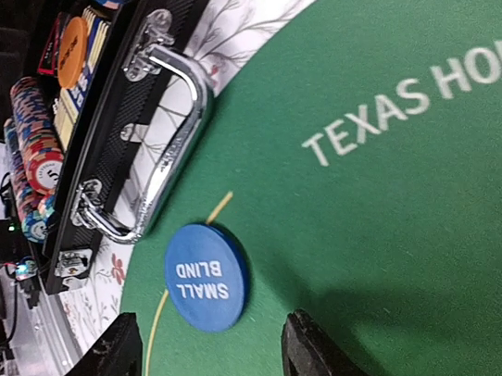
Input: Turn the image a quarter turn anticlockwise: which of the blue button disc located at (207, 275) or the orange disc located at (74, 41) is then nearer the right-hand edge?
Output: The blue button disc.
Input: Which way should the orange disc located at (74, 41) be pushed to move it toward the nearest side edge of the photo, left or right?
Output: Left.
Input: Scanning the image like a line of English text, which would you come to first, the orange disc located at (74, 41) or the blue button disc located at (207, 275)?
Output: The orange disc.
